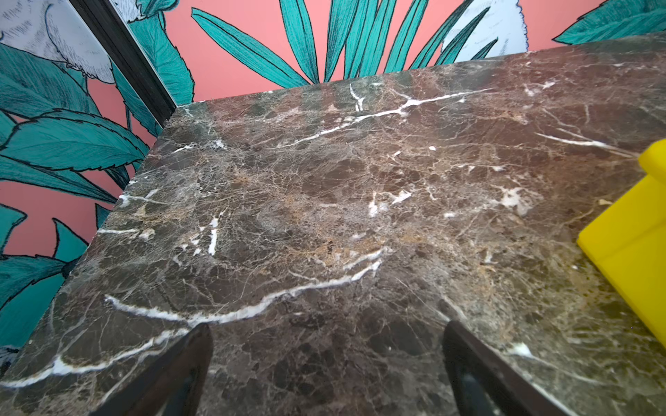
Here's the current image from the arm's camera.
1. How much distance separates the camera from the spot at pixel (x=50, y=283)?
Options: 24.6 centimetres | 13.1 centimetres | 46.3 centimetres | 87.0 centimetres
24.6 centimetres
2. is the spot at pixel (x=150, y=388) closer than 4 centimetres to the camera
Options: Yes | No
No
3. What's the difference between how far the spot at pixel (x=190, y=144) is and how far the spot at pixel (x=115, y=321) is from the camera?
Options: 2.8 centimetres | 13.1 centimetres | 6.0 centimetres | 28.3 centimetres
13.1 centimetres
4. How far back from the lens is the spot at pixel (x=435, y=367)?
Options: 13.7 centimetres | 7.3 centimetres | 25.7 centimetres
13.7 centimetres
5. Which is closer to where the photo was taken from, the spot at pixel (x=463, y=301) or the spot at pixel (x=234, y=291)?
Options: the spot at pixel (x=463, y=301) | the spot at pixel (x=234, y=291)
the spot at pixel (x=463, y=301)
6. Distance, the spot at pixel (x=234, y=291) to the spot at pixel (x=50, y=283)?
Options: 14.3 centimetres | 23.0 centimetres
23.0 centimetres
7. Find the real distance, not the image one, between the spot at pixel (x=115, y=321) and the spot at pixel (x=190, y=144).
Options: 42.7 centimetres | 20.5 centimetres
20.5 centimetres
